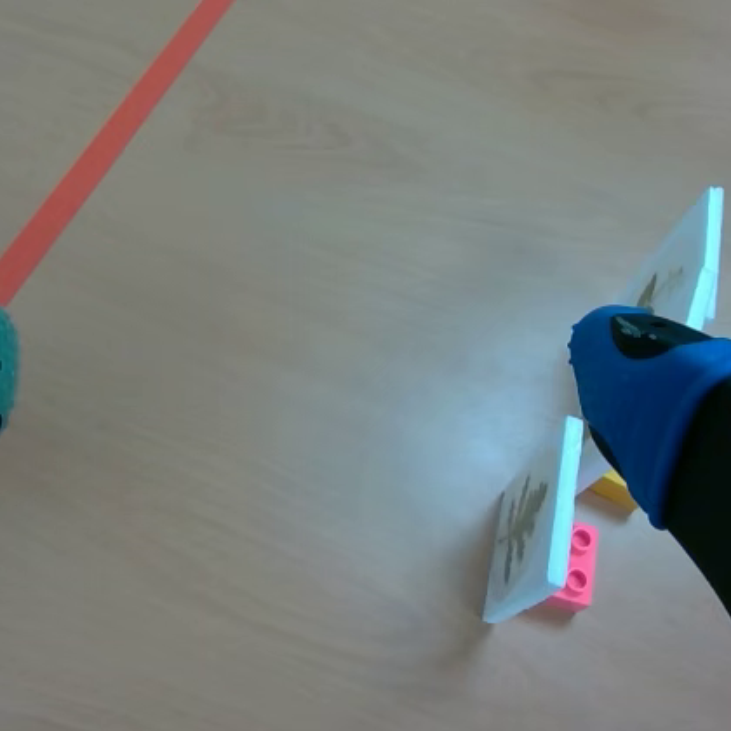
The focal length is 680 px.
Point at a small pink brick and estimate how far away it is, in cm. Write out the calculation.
Location: (578, 596)
Edges: (565, 608), (594, 530)
Apparent span = √((594 - 565)² + (608 - 530)²) = 83 px
Physical span ≈ 3.3 cm
Depth = focal length · physical span / apparent span = 680 · 3.3 / 83 = 27.0 cm
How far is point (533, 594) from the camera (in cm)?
20.9
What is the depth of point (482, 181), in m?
0.398
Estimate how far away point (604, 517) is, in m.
0.304
